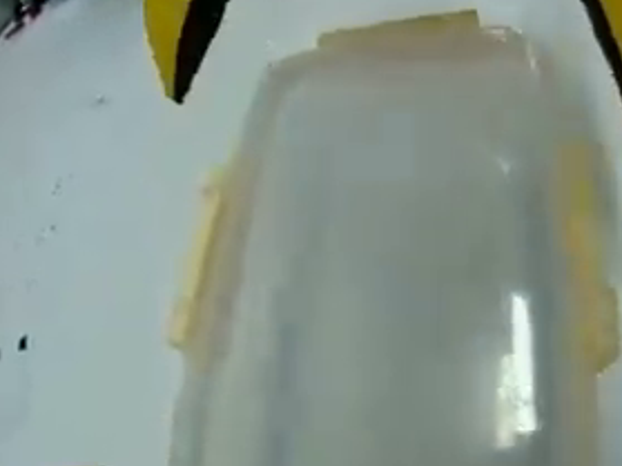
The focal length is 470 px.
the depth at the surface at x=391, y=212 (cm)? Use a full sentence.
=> From the viewpoint of this photo, the surface at x=391, y=212 is 20.7 centimeters away.
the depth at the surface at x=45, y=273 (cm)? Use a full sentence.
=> From the viewpoint of this photo, the surface at x=45, y=273 is 29.4 centimeters away.
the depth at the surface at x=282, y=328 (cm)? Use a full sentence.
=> From the viewpoint of this photo, the surface at x=282, y=328 is 20.1 centimeters away.
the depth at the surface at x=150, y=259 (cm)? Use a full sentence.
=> From the viewpoint of this photo, the surface at x=150, y=259 is 25.4 centimeters away.
